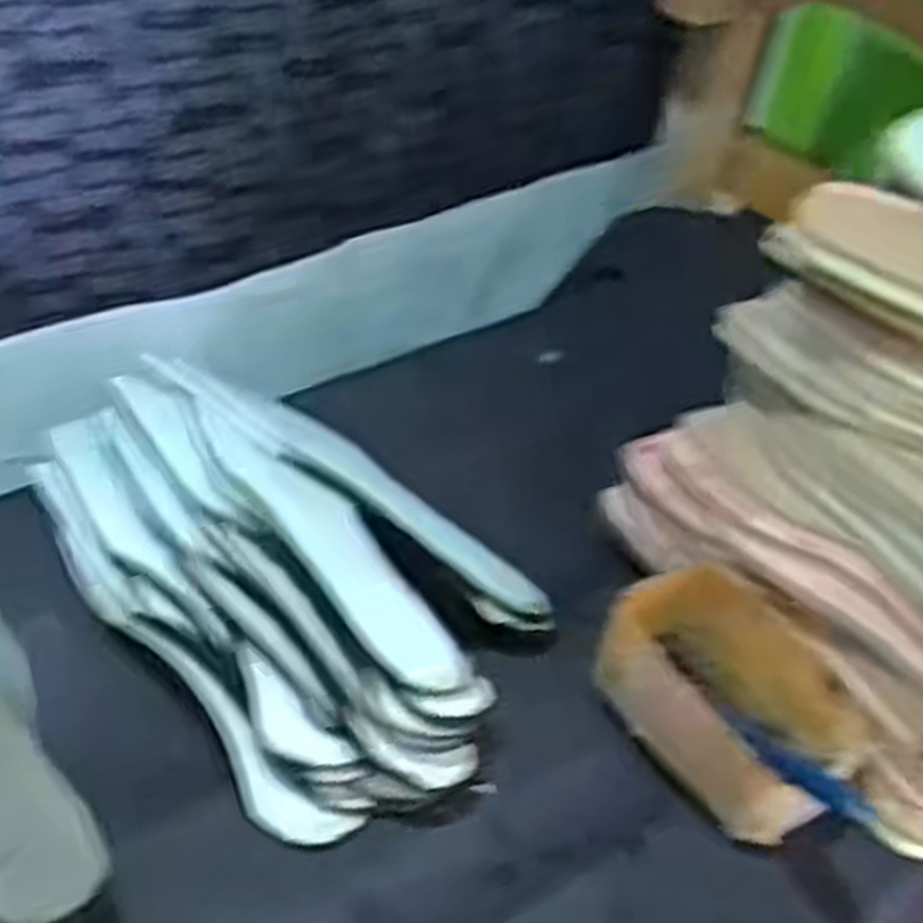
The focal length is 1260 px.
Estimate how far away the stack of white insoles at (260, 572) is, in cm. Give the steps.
Edges: (47, 440), (480, 775)
Actual size ~ 29.0 cm
Size in the image = sqrt((480 - 47)**2 + (775 - 440)**2) = 547 px
Distance from the camera = focal length * actual size / size in the image = 1260 * 29.0 / 547 = 66.8 cm
